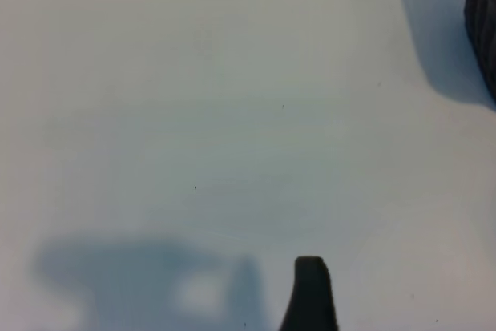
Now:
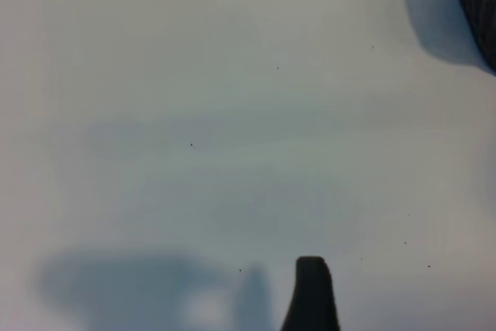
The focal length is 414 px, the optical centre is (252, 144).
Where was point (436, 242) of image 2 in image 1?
[442, 295]
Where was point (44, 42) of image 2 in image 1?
[42, 75]
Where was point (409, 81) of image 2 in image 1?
[415, 120]
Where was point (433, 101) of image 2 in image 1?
[439, 142]
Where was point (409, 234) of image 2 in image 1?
[415, 286]
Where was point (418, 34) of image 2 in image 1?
[425, 69]
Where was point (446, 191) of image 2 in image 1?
[453, 239]
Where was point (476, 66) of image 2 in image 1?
[483, 104]
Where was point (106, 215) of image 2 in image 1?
[107, 263]
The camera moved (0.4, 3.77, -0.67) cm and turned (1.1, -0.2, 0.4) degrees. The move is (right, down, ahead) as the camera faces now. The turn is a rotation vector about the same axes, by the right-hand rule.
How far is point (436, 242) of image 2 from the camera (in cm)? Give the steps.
Match in image 1: (442, 295)
Lens distortion: small
Corrected for the turn = (442, 295) rotated by (-1.1, 0.2, -0.4) degrees = (446, 303)
Parallax in y = 303 − 242 = 61 px
Pixels from centre = 303 − 144 = 159 px
Depth = (focal length × move down − pixels from centre × move ahead) ÷ parallax = (414 × 3.77 − 159 × (-0.67)) ÷ 61 = (1560.78 − (-106.53)) ÷ 61 = 1667.31 ÷ 61 = 27.3 cm
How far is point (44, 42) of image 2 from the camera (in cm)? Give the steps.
Match in image 1: (42, 75)
Lens distortion: small
Corrected for the turn = (42, 75) rotated by (-1.1, 0.2, -0.4) degrees = (44, 85)
Parallax in y = 85 − 42 = 43 px
Pixels from centre = 85 − 144 = -59 px
Depth = (focal length × move down − pixels from centre × move ahead) ÷ parallax = (414 × 3.77 − (-59) × (-0.67)) ÷ 43 = (1560.78 − 39.53) ÷ 43 = 1521.25 ÷ 43 = 35.4 cm
